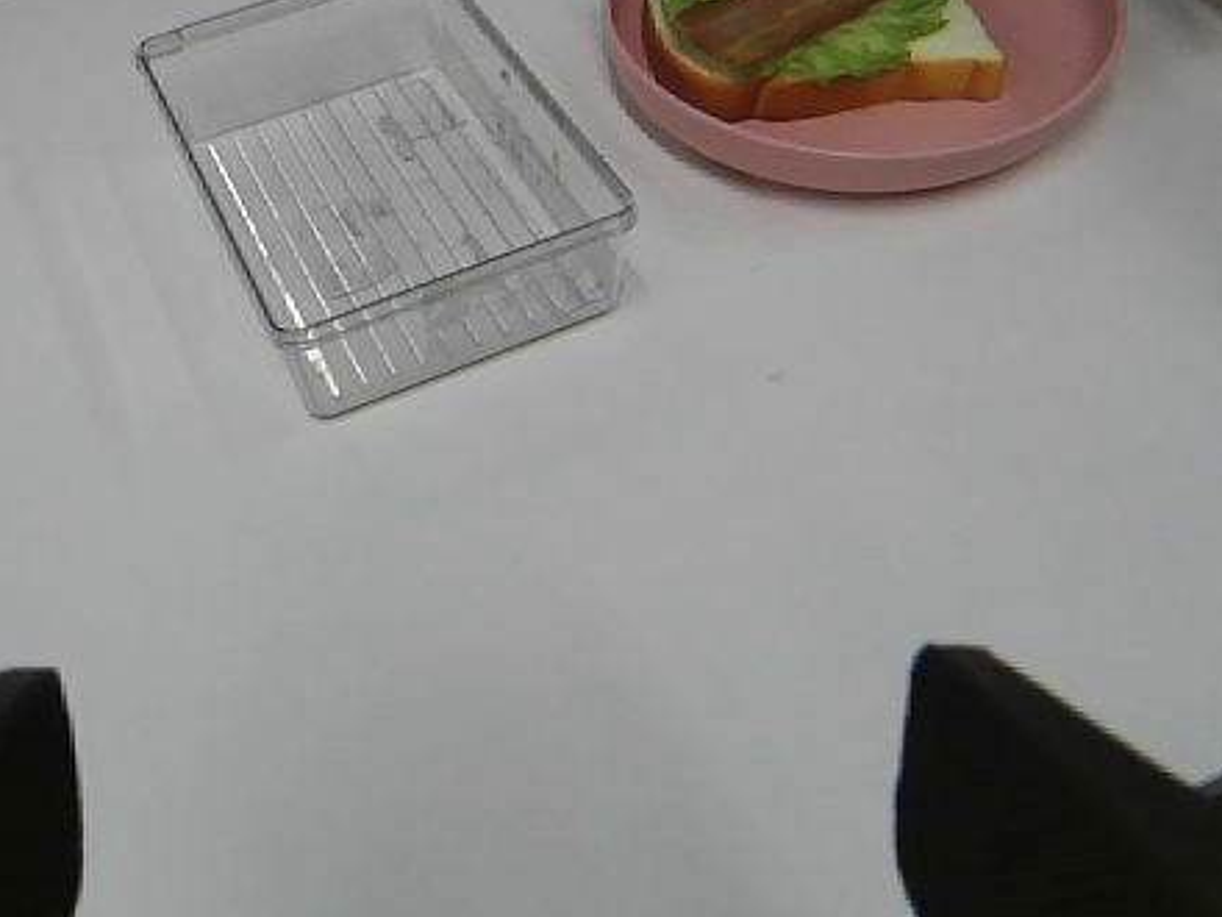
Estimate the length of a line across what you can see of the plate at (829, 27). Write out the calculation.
True size ~ 20.4 cm
Opposite edges: (606, 27), (1123, 27)
Size in pixels = 1123 - 606 = 517 px
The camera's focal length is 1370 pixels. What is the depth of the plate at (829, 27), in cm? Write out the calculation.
Distance from the camera = focal length * true size / size in pixels = 1370 * 20.4 / 517 = 54.1 cm
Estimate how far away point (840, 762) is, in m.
0.381
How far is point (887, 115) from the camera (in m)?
0.555
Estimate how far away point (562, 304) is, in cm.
48.8
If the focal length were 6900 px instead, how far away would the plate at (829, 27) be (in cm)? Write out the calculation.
Distance from the camera = focal length * true size / size in pixels = 6900 * 20.4 / 517 = 272.3 cm
